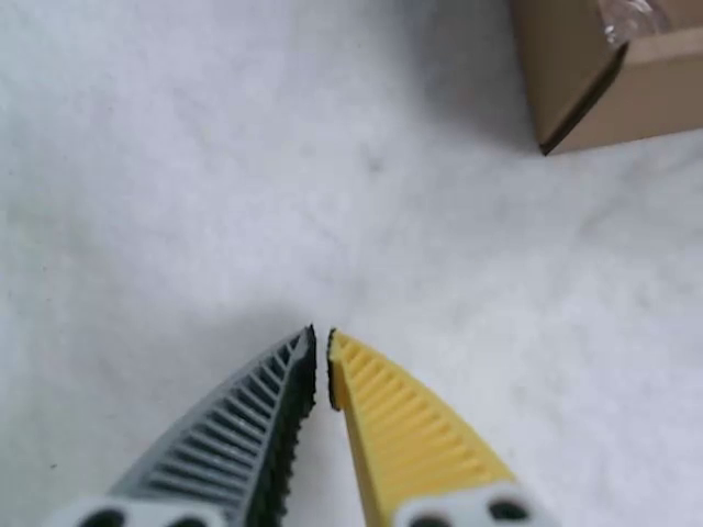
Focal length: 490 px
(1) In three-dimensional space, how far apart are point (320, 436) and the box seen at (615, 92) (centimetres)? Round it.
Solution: Estimated: 12 cm.
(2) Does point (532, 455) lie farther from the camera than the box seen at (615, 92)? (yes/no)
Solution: yes
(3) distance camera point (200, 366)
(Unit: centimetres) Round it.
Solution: Close to 16 cm.
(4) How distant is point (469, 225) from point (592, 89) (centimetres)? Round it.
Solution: Somewhere around 5 cm.
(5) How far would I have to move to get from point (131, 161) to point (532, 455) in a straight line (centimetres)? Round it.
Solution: Straight line: 16 cm.
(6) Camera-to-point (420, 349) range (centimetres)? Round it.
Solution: Maybe 15 cm.
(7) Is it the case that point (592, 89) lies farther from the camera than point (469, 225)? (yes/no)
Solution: no
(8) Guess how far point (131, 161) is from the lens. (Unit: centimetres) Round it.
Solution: It's about 17 cm away.
